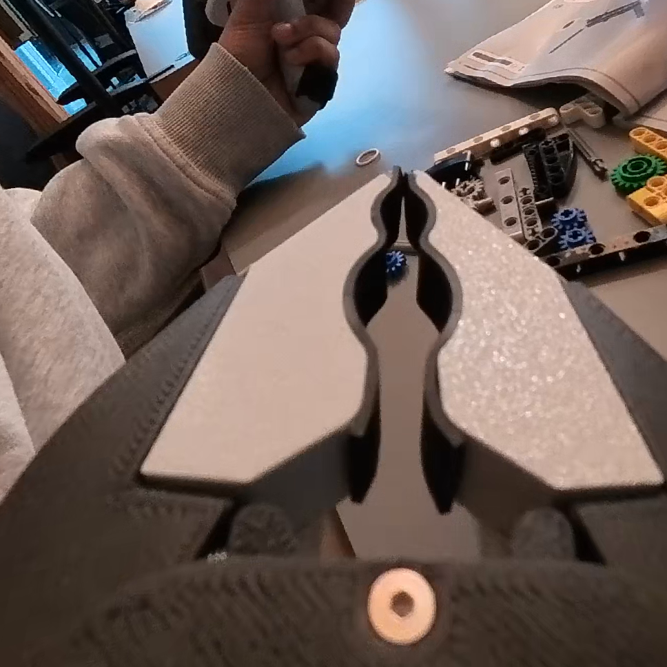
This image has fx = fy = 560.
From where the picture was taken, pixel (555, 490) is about 6.5 cm away.
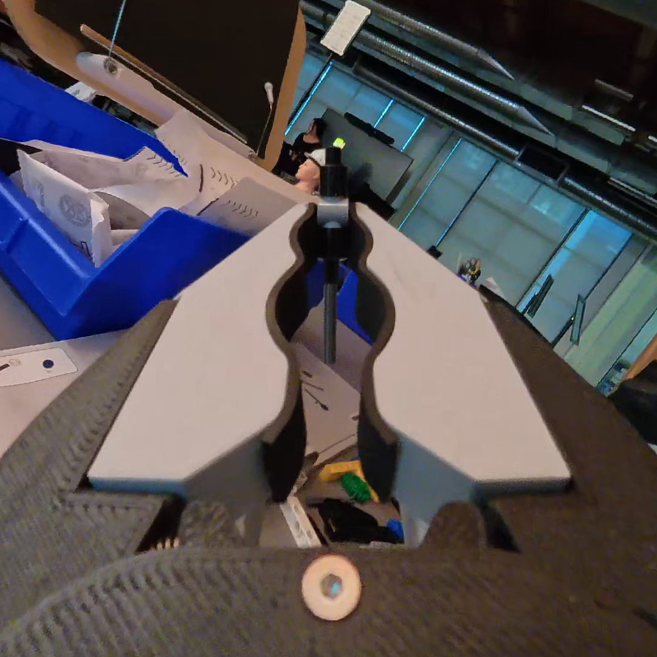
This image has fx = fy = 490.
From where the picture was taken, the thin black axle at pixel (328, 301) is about 14.1 cm away.
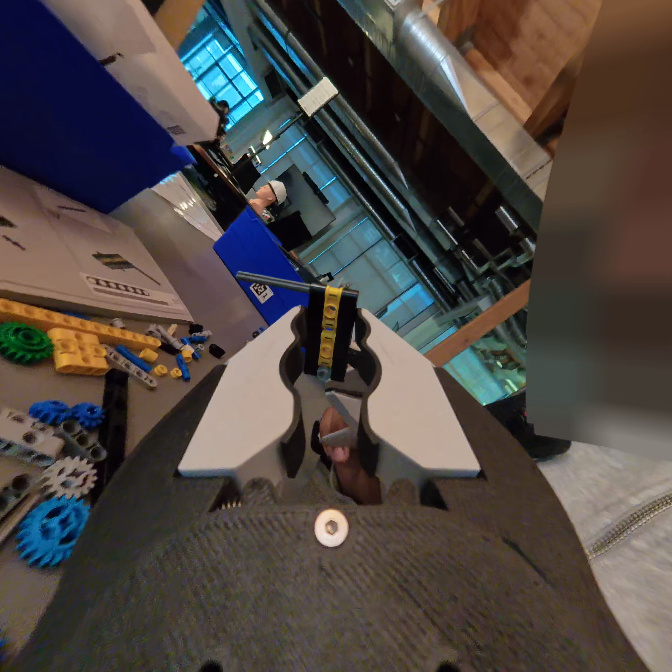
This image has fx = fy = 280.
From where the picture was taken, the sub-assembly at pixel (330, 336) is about 14.9 cm away.
